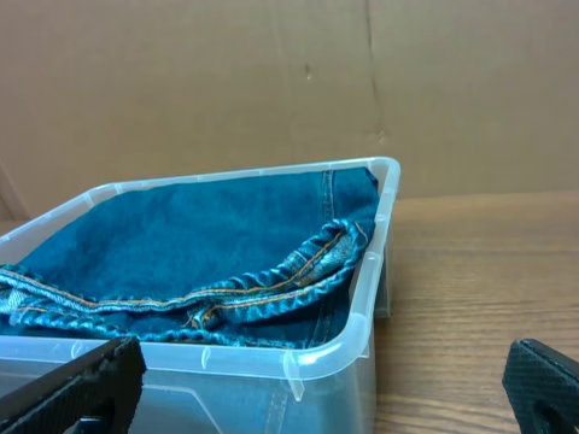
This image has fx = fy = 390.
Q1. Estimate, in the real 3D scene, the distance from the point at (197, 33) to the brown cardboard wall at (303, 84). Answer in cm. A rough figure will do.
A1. Roughly 19 cm

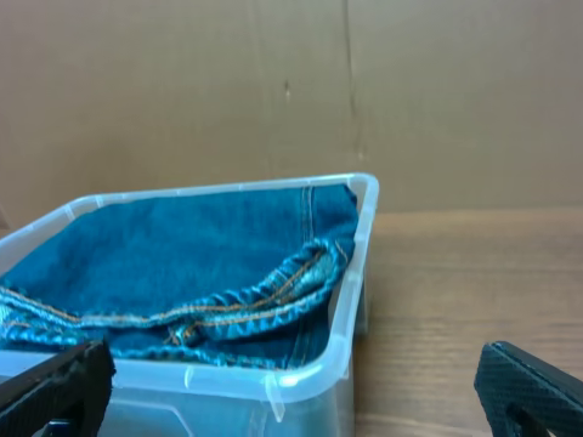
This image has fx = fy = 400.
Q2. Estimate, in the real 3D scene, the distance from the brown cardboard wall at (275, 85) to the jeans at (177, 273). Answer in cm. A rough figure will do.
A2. Roughly 38 cm

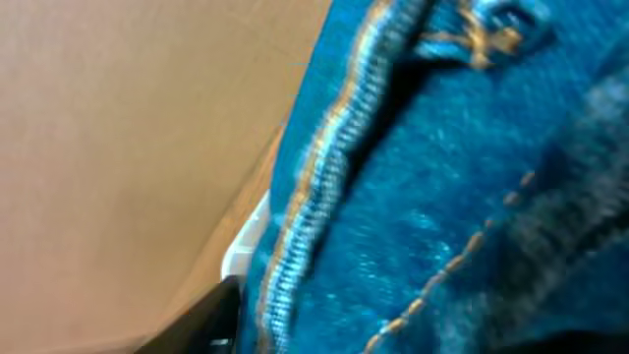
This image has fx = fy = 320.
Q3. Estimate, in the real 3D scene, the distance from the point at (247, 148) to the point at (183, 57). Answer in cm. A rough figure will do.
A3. Roughly 17 cm

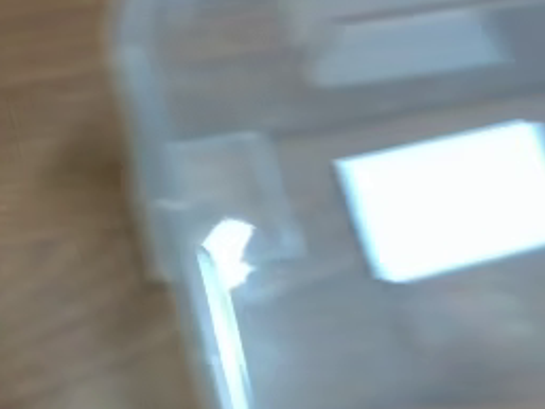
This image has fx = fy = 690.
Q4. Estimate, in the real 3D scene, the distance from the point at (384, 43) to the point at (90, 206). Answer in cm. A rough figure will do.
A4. Roughly 16 cm

